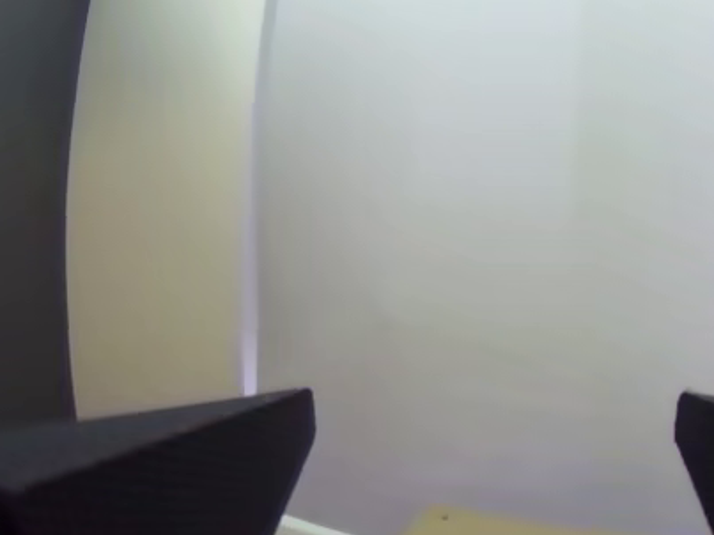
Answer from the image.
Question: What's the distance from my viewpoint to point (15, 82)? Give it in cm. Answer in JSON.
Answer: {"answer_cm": 106.1}

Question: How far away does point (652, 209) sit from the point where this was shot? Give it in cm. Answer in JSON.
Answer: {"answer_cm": 63.6}

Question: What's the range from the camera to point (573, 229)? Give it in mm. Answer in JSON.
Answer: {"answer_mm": 686}

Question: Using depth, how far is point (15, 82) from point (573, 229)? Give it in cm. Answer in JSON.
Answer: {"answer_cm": 108.1}

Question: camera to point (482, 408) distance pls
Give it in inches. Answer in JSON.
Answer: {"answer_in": 29.8}

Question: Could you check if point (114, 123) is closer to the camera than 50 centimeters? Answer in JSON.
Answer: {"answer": false}

